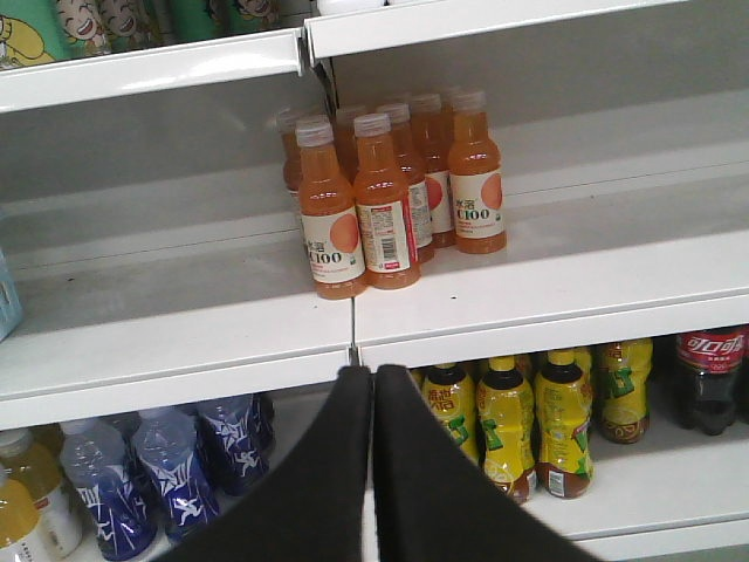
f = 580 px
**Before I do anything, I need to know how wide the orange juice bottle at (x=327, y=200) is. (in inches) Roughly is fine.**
2in

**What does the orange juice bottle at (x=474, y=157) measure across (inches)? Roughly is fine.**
2in

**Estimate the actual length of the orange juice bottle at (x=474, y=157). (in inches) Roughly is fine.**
8in

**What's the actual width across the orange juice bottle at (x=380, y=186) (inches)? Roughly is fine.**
2in

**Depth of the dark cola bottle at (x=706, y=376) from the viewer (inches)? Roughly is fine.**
30in

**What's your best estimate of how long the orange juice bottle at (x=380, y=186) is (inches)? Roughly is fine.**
8in

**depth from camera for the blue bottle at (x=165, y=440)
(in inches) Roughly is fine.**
27in

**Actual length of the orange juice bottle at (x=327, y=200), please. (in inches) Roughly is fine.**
8in

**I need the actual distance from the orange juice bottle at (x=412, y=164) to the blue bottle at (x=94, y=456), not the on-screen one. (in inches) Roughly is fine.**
20in

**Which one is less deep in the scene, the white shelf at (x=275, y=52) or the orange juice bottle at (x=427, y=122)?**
the white shelf

